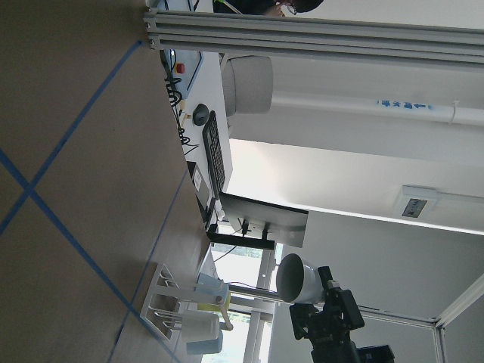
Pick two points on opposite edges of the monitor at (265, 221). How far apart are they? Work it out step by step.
Real span ≈ 31.3 cm
Edges: (224, 212), (305, 230)
Span in pixels = √((305 − 224)² + (230 − 212)²) = 83 px
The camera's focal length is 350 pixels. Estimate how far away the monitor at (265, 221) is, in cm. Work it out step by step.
Depth = focal length × real span ÷ span in pixels = 350 × 31.3 ÷ 83 = 132.0 cm
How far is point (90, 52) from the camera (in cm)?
50.8
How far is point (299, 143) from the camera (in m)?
2.55
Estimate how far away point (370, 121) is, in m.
2.60
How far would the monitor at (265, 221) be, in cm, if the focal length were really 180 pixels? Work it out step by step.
Depth = focal length × real span ÷ span in pixels = 180 × 31.3 ÷ 83 = 67.9 cm
